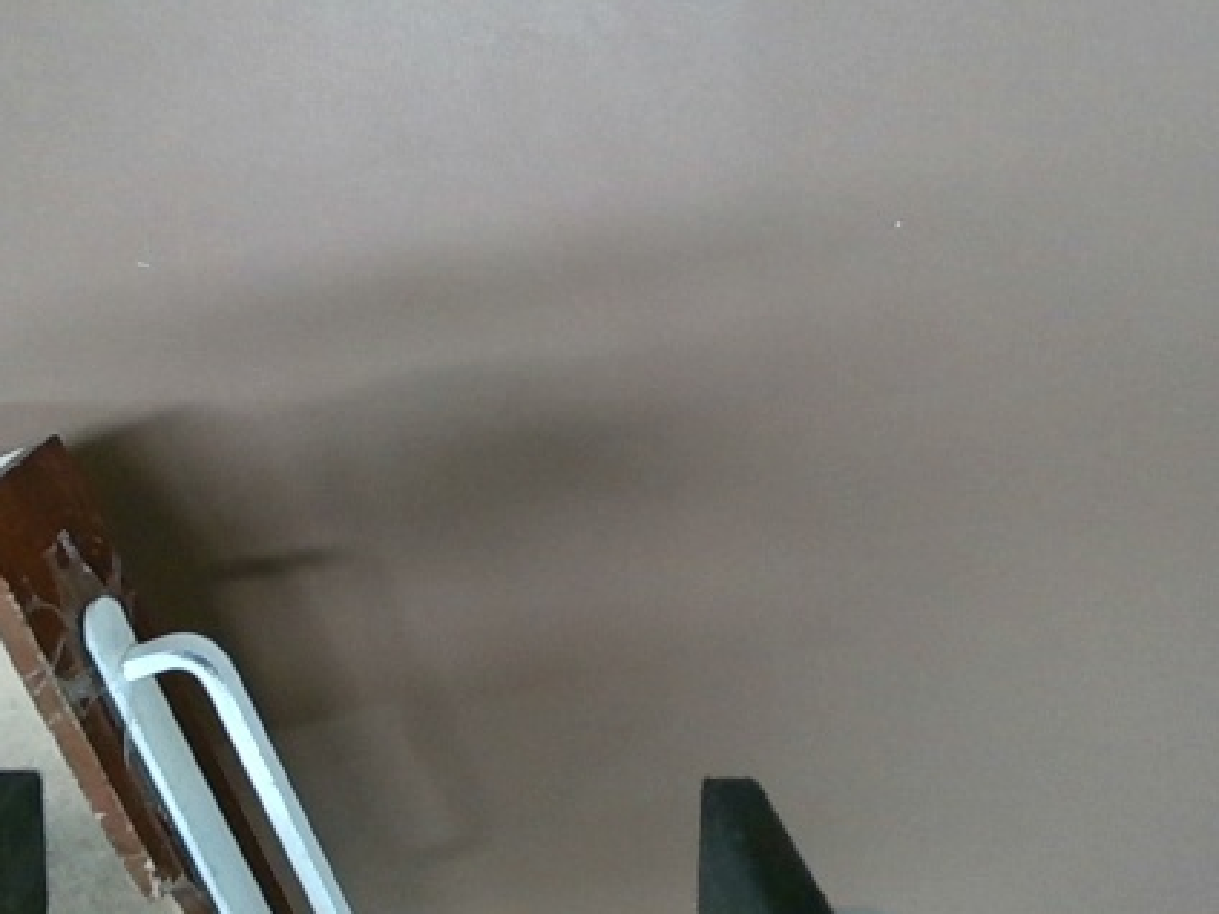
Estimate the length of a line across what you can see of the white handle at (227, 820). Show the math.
Physical span ≈ 4.0 cm
Opposite edges: (186, 841), (292, 789)
Span in the image = sqrt((292 - 186)^2 + (841 - 789)^2) = 118 px
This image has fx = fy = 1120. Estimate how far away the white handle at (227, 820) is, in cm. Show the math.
Depth = focal length * physical span / span in the image = 1120 * 4.0 / 118 = 38.0 cm
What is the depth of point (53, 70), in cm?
47.6
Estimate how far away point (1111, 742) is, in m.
0.545
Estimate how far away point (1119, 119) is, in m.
0.467
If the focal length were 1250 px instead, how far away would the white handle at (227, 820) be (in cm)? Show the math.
Depth = focal length * physical span / span in the image = 1250 * 4.0 / 118 = 42.4 cm
